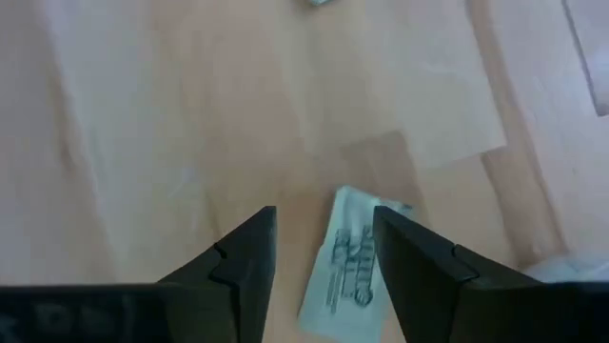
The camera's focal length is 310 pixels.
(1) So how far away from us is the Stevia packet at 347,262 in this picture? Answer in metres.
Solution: 0.128 m
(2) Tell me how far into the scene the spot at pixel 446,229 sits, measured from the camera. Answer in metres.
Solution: 0.133 m
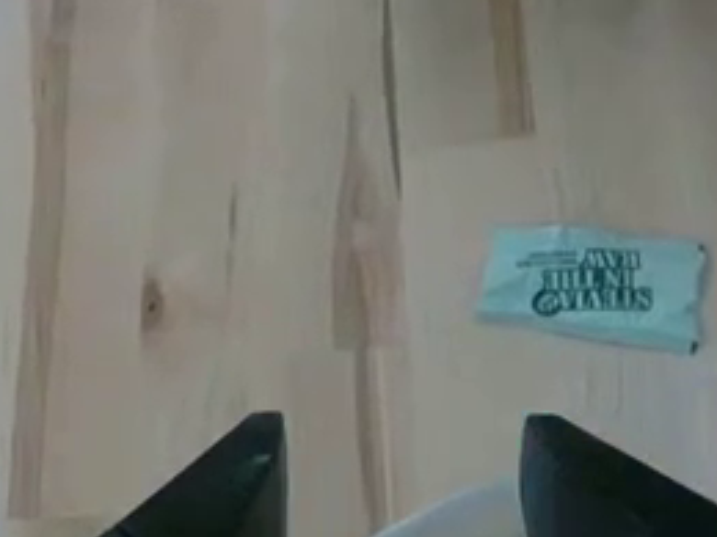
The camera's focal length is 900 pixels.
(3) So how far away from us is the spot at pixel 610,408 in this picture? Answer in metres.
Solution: 0.251 m
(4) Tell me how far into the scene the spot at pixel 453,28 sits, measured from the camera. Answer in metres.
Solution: 0.302 m
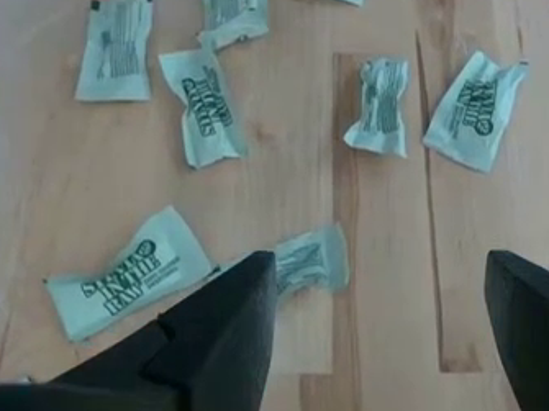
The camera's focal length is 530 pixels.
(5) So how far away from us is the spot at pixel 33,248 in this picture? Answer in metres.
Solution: 0.241 m
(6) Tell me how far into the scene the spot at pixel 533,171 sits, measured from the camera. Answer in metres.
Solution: 0.238 m
